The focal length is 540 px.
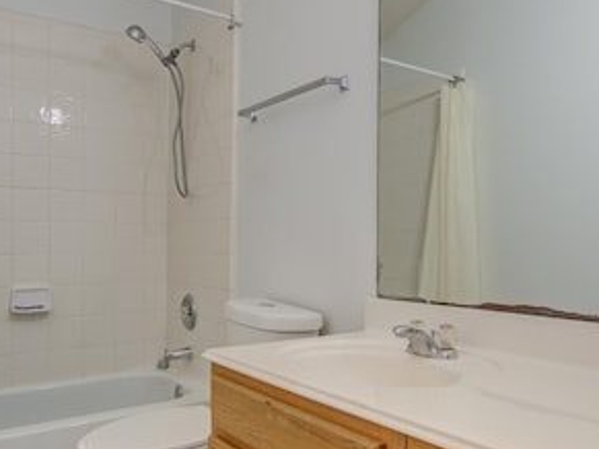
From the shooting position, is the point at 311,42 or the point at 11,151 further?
the point at 11,151

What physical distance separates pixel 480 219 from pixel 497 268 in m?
0.13

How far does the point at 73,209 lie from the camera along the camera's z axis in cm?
280

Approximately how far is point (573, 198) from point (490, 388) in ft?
1.51

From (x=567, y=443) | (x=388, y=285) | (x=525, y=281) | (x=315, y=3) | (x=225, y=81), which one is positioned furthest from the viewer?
(x=225, y=81)

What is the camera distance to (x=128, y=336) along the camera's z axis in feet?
9.51

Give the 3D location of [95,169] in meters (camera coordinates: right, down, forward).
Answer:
(-1.01, -0.27, 2.87)

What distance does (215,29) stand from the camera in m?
2.54

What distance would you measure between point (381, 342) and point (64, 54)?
2268 mm

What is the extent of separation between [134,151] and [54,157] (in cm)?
38

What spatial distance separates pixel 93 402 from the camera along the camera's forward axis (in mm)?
2731

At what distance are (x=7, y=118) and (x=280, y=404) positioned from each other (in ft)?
7.34

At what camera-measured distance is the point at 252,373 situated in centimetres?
113

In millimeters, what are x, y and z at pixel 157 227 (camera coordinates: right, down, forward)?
(-752, 27, 3020)

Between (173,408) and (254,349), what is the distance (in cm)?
81

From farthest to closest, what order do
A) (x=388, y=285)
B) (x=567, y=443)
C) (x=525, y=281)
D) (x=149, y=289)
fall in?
(x=149, y=289) → (x=388, y=285) → (x=525, y=281) → (x=567, y=443)

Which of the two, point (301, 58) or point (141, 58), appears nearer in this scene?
point (301, 58)

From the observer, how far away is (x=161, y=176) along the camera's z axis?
3.04 m

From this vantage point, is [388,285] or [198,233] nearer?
[388,285]

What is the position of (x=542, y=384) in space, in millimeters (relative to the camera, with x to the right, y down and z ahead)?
(452, 296, 944)

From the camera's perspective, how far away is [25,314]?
2.65 m

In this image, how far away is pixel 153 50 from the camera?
294cm

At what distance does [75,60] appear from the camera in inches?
112
